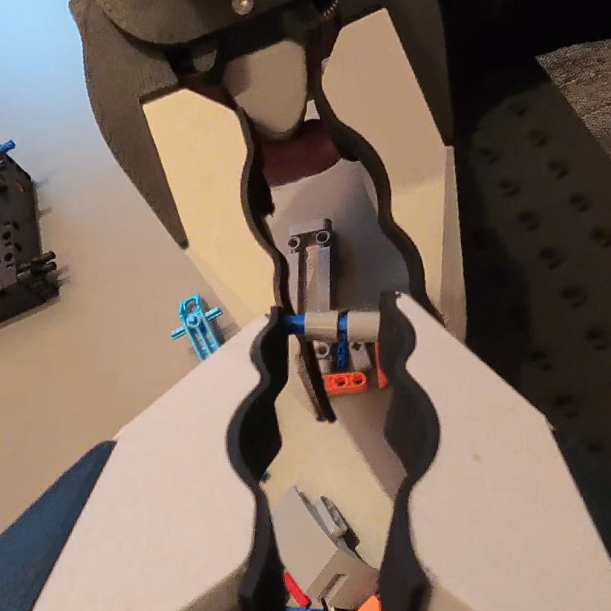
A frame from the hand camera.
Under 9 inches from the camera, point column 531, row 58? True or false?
false
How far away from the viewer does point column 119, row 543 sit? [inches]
Depth: 2.9 inches.
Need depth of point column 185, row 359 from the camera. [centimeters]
Estimated at 31.3 centimeters.
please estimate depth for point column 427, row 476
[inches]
3.2 inches, roughly.
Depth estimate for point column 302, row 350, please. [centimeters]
17.0 centimeters from the camera.
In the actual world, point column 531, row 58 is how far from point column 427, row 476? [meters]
About 0.300 meters apart.
